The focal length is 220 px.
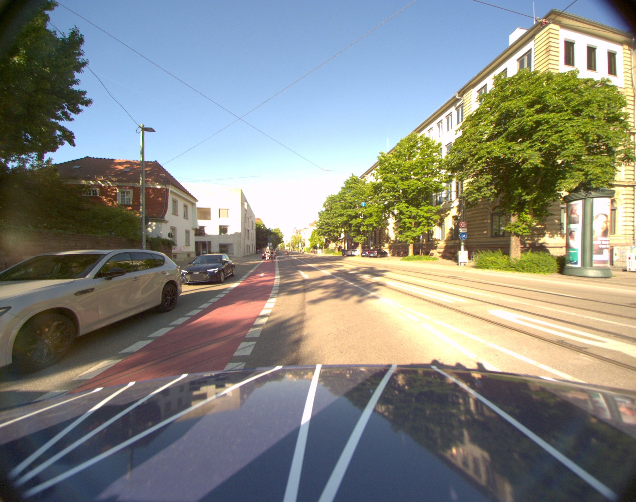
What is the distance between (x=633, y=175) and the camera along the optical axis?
19.1 meters

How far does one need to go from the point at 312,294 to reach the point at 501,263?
49.4ft

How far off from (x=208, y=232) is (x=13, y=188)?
3471cm

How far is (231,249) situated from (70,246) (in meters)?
34.1

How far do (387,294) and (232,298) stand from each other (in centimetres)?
557

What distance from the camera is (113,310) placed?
4.21 metres

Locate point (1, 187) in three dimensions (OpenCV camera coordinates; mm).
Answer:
(-14021, -2919, 9868)

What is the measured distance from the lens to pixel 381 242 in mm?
45503

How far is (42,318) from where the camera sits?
3.05 m

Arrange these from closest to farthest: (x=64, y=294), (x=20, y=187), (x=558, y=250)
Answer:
(x=64, y=294) → (x=20, y=187) → (x=558, y=250)

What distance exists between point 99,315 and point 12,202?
12963 millimetres

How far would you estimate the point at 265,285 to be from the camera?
10536 millimetres

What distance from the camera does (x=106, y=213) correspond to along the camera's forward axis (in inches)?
579

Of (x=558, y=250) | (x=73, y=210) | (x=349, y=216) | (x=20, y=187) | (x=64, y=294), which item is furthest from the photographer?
(x=349, y=216)

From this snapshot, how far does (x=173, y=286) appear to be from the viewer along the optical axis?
6195 mm

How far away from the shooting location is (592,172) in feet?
35.1

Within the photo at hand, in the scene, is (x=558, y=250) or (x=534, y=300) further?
(x=558, y=250)

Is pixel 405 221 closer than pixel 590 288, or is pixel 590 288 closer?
pixel 590 288

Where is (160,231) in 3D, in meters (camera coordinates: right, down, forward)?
(-15.09, -2.10, 21.18)

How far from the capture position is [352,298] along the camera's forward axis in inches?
298

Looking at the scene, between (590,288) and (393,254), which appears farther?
(393,254)

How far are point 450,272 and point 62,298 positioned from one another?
56.5ft

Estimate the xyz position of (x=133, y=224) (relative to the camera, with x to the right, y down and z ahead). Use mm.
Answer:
(-12500, -1971, 15045)
